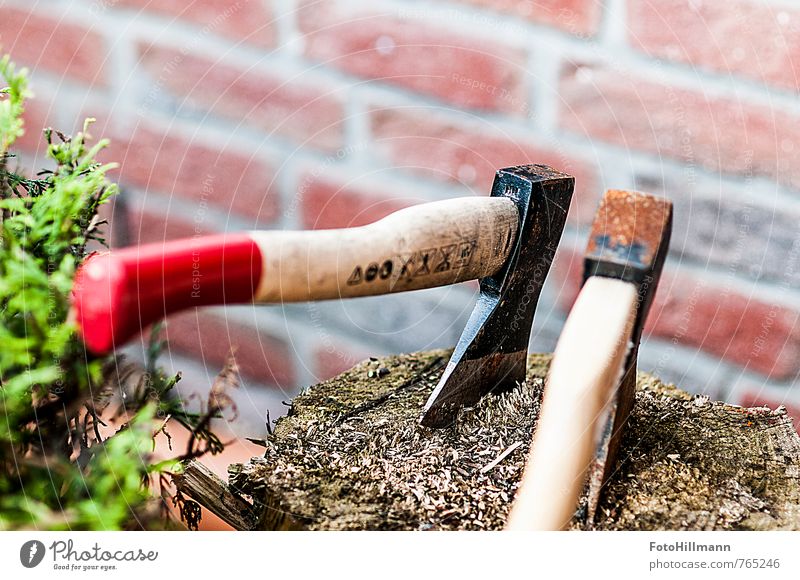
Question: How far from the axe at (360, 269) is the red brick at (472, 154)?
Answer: 33.9 centimetres

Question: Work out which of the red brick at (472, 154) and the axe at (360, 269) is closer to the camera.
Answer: the axe

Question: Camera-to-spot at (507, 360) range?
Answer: 80.1 centimetres

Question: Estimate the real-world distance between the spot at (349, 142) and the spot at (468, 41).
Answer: 13.7 centimetres

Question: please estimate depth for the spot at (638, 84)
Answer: 92.2 centimetres

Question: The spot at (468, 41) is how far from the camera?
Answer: 93.7 centimetres

